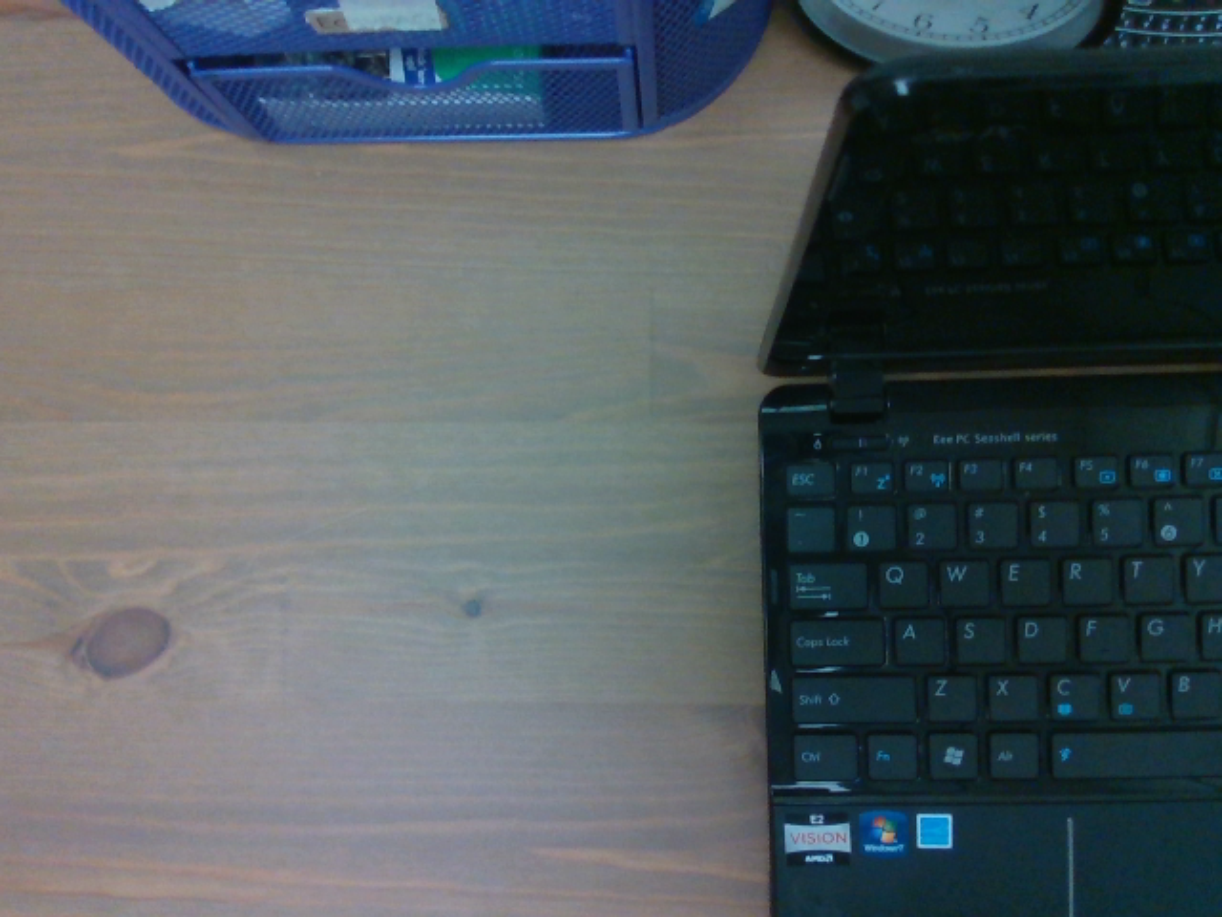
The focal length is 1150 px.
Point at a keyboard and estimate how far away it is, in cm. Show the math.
Position in the image: (991, 631)
Endpoints: (990, 381), (1000, 790)
Span in the image = sqrt((1000 - 990)^2 + (790 - 381)^2) = 409 px
Physical span: about 11.5 cm
Distance from the camera = focal length * physical span / span in the image = 1150 * 11.5 / 409 = 32.3 cm
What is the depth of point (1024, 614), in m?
0.327
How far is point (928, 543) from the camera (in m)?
0.330
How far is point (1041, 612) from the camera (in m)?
0.327
